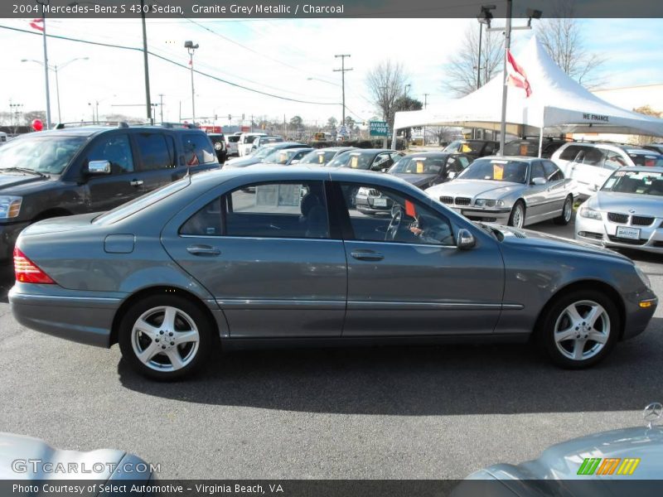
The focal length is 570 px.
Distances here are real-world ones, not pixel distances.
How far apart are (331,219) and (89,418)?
2133 millimetres

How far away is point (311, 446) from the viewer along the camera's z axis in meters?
3.42

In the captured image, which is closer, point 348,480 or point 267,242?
point 348,480

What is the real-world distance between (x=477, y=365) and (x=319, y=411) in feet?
5.05

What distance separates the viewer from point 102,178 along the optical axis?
25.4ft

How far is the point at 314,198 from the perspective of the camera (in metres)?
4.39

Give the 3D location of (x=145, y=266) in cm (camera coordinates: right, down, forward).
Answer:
(-131, 13, 405)

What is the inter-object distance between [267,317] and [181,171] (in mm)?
5848

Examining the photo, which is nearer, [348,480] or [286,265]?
[348,480]

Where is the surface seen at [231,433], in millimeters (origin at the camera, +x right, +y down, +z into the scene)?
(-618, 1147, 3555)

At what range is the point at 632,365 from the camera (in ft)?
15.6

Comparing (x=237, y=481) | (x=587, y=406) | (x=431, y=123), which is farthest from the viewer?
(x=431, y=123)

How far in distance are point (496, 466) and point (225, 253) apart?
2.56 metres

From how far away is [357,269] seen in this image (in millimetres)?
4199

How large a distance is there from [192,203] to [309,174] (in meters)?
0.92

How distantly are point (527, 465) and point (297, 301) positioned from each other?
7.60 feet

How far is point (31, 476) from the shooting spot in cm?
178

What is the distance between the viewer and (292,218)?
14.4ft

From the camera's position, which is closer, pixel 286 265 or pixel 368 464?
pixel 368 464

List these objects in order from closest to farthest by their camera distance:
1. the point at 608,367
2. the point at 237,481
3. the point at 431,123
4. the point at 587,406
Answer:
the point at 237,481, the point at 587,406, the point at 608,367, the point at 431,123

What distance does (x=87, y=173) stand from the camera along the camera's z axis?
7496 millimetres

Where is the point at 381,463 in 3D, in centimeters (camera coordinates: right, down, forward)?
(28, 122, 325)

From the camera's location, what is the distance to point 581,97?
65.4 ft
